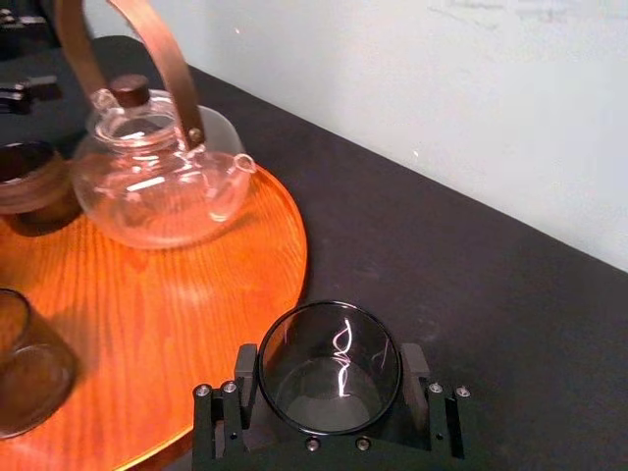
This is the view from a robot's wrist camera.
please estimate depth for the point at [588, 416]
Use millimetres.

220 millimetres.

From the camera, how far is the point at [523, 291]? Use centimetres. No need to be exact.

28 centimetres.

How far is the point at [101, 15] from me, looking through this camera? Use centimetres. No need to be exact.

78 centimetres.

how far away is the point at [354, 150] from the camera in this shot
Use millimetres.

426 millimetres.

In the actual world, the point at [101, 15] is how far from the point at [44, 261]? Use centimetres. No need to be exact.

69 centimetres.

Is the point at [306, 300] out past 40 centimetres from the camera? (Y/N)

N.

